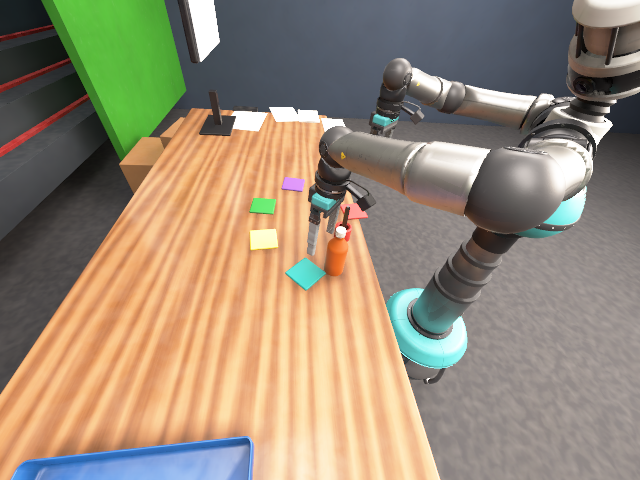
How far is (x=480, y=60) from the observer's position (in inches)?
133.24

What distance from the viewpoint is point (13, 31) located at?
2082 mm

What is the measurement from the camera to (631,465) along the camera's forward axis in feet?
3.73

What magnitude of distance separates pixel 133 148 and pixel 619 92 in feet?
8.38

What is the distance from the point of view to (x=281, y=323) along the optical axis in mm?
671

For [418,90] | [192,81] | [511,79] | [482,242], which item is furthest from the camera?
[511,79]

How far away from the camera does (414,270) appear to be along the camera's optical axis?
1.81 meters

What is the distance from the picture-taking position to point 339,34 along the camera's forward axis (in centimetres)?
304.0

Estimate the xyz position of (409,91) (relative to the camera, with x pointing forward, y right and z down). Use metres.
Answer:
(0.665, 0.230, -0.381)

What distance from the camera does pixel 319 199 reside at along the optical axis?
496 millimetres

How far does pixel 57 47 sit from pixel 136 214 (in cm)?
263.4

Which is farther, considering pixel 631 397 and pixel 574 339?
pixel 574 339

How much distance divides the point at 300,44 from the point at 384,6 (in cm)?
101.3

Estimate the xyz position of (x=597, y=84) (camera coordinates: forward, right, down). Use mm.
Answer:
(445, 477, -267)

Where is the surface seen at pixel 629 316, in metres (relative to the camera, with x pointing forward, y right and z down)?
(1.702, 2.033, 0.502)

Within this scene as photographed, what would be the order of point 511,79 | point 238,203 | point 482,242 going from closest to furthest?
point 482,242 < point 238,203 < point 511,79

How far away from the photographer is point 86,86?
164.3 cm

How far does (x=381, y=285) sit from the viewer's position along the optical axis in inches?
66.88

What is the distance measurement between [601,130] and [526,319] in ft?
4.98

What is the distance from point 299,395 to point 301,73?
3664 mm

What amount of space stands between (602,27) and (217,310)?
88.6 cm

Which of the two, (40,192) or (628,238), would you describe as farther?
(628,238)

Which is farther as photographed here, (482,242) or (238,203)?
(238,203)
